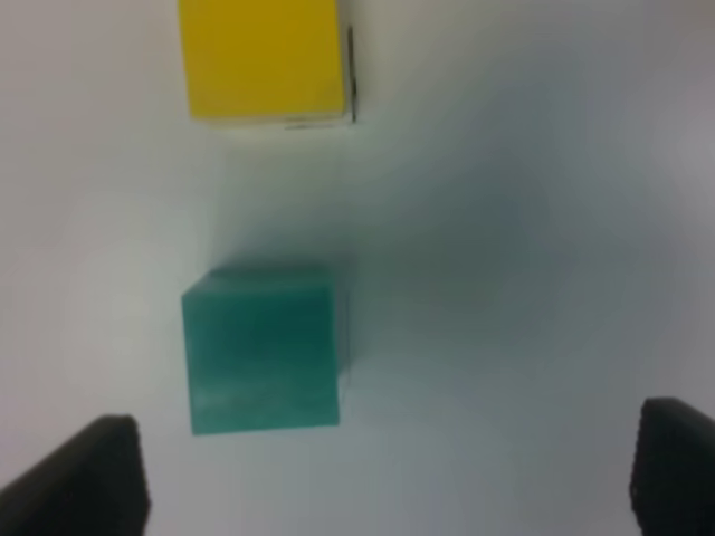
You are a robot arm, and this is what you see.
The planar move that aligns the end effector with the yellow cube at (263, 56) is 2.5 cm to the left and 5.6 cm up.
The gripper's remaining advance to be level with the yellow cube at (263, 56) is 8.9 cm.
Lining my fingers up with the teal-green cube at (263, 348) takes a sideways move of 2.7 cm to the left.
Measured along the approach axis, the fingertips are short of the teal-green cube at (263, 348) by 6.5 cm.
